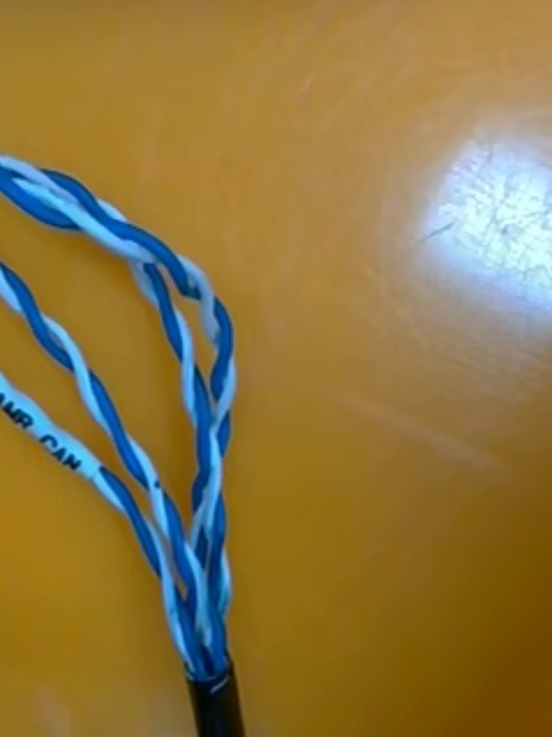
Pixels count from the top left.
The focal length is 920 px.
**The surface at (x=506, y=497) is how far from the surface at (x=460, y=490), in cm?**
0.5 cm

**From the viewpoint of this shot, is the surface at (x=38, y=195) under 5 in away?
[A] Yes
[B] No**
A

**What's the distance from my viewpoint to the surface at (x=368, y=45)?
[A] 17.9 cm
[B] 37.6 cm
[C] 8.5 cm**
C

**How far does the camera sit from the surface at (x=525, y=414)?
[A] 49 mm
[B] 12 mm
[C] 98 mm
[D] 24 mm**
C

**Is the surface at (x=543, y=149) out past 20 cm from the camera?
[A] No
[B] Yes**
A

